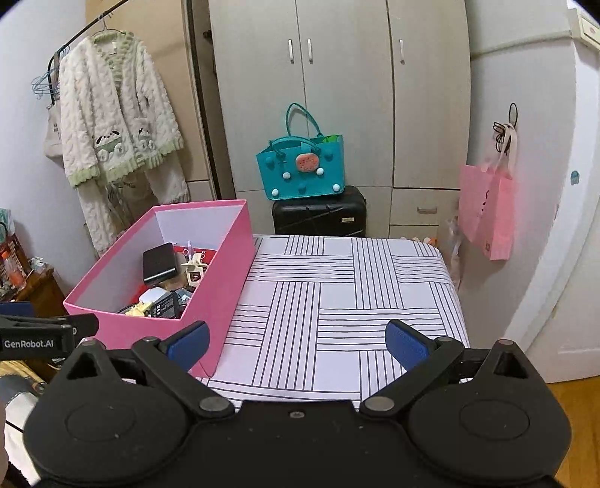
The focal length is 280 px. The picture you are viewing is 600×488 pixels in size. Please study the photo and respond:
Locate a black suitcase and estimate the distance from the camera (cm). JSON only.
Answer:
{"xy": [319, 214], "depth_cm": 101.5}

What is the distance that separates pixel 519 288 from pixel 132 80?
1.622 metres

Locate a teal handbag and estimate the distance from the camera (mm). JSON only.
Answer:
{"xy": [300, 171], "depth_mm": 948}

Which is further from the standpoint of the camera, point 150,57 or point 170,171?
point 170,171

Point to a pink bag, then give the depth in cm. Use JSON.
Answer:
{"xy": [488, 210], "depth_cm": 74.1}

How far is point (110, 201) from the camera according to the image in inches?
53.40

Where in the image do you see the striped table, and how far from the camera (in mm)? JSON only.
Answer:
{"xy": [356, 300], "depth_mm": 416}

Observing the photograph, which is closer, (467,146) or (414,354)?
(414,354)

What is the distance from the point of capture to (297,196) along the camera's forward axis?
1.041 metres

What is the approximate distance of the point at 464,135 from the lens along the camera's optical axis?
0.955m

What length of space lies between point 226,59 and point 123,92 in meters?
0.448

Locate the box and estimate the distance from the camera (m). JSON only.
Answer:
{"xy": [221, 278], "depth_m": 0.358}

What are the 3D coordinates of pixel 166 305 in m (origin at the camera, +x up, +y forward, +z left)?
(-0.063, 0.370, 0.187)

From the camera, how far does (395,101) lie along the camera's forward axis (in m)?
0.932

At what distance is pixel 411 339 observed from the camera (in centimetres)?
10.2

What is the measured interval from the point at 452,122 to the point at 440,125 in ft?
0.186

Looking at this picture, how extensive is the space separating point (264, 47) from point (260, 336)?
3.470 ft

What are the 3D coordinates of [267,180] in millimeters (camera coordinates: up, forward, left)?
(301, 1007, 109)

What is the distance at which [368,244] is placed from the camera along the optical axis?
538mm

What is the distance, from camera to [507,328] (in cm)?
69.2

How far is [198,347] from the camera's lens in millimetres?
112
